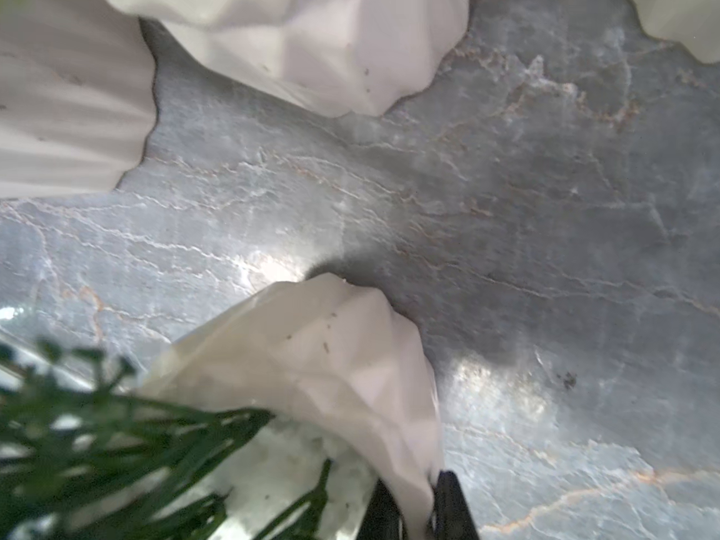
Input: closest to cam between the point at <369, 71> and the point at <621, 431>?
Output: The point at <369, 71>.
Input: Given the point at <296, 211> and the point at <538, 301>, return the one farther from the camera.
Output: The point at <296, 211>.
Input: From this vantage point, how far off is the point at <256, 286>? Give it in mm. No need to be exact.
Output: 173mm.
Input: What's the range from the camera to the point at <324, 88>? Give it in mm. No need to be exact.
Output: 107mm.
